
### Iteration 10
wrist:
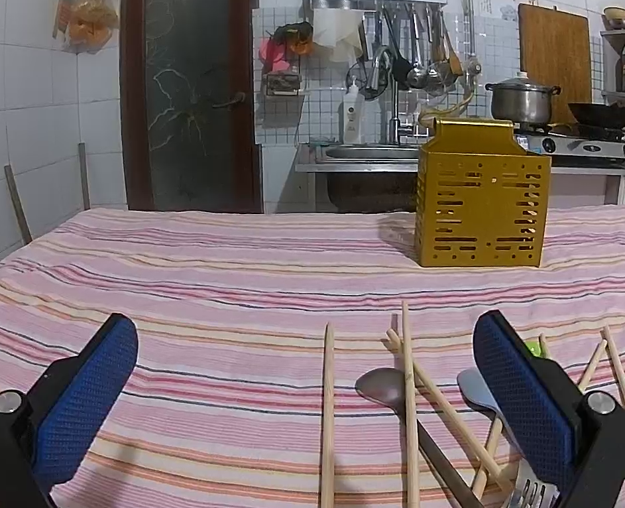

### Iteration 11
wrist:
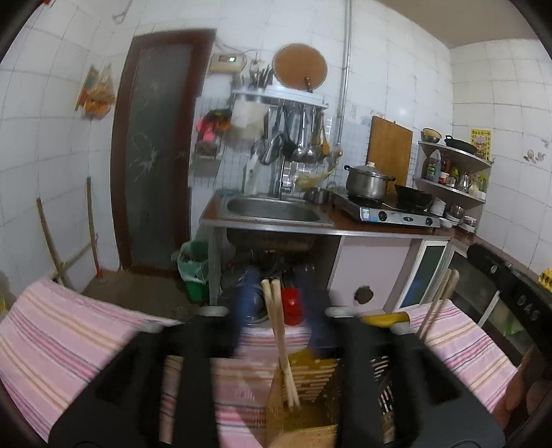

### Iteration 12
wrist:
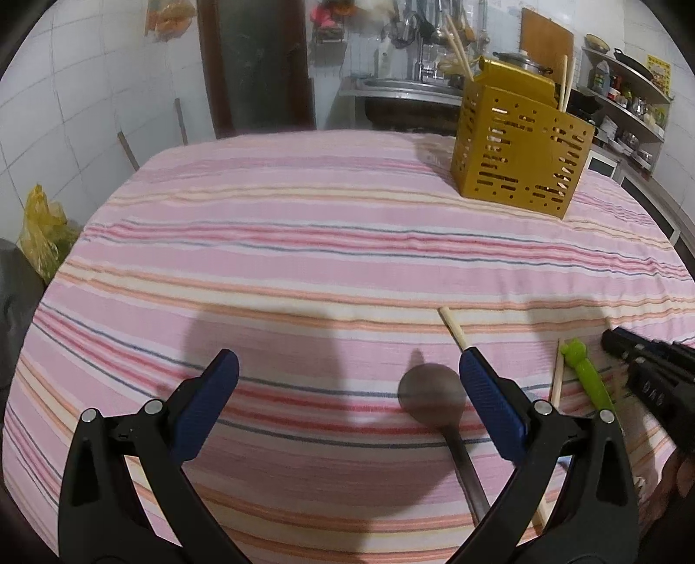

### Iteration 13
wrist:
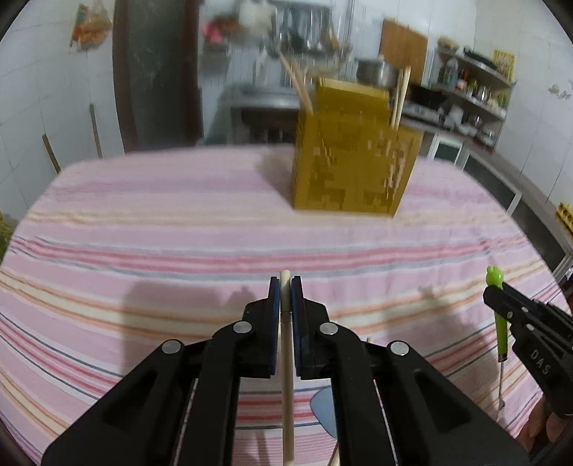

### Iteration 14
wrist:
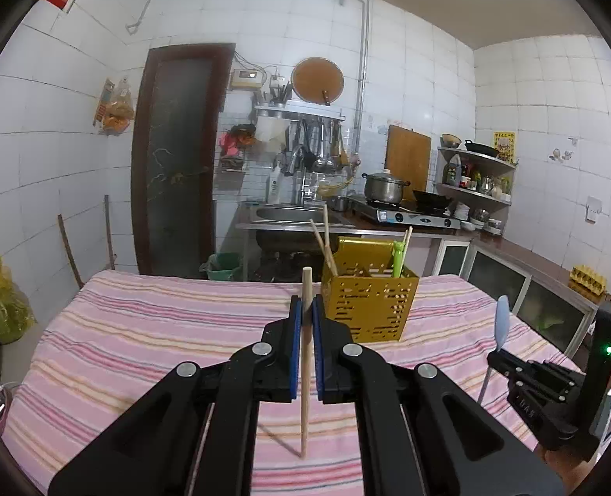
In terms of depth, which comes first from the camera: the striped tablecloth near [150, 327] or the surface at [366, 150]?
the striped tablecloth near [150, 327]
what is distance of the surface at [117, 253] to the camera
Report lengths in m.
roughly 1.46m
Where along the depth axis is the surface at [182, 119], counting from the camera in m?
roughly 1.30m
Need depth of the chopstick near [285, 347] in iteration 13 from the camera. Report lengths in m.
roughly 0.11m
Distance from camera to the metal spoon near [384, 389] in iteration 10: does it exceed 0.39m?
no
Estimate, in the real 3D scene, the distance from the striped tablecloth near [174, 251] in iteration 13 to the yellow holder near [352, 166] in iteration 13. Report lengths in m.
roughly 0.22m
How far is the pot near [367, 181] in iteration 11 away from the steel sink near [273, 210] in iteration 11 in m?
roughly 0.53m
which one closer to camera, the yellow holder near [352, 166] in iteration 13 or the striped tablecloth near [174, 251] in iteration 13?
the striped tablecloth
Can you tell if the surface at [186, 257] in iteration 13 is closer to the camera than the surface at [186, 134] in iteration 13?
yes
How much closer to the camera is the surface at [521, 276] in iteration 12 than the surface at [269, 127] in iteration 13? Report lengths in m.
0.82m
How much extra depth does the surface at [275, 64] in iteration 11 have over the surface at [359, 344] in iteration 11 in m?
roughly 1.04m
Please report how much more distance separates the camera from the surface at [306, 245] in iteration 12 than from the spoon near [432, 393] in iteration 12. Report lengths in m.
roughly 0.08m
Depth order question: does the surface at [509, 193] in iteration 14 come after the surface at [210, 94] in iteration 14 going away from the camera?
yes
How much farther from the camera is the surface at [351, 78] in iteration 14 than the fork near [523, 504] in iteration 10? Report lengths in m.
1.27m
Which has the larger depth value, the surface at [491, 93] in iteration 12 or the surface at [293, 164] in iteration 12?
the surface at [293, 164] in iteration 12
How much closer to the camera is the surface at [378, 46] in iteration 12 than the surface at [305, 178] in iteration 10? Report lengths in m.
0.75m
